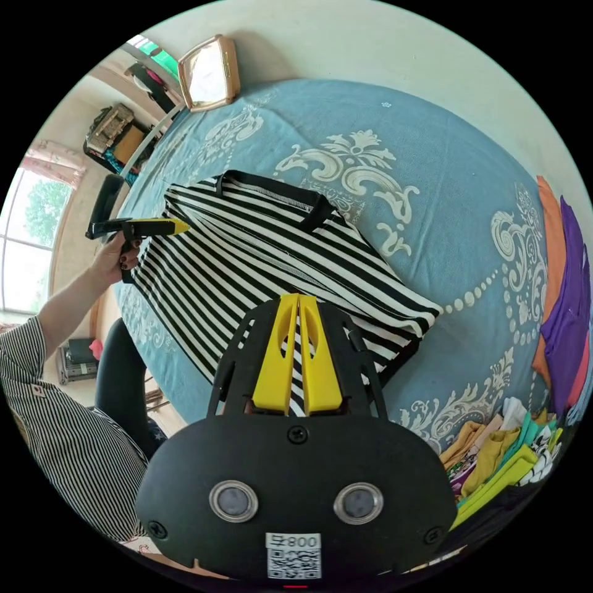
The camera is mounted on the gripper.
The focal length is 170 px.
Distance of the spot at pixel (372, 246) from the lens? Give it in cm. 26
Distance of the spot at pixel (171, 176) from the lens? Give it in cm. 46
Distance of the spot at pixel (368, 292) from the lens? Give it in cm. 24
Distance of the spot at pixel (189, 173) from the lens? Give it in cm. 42
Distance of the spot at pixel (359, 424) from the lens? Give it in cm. 5
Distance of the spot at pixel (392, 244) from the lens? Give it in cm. 25
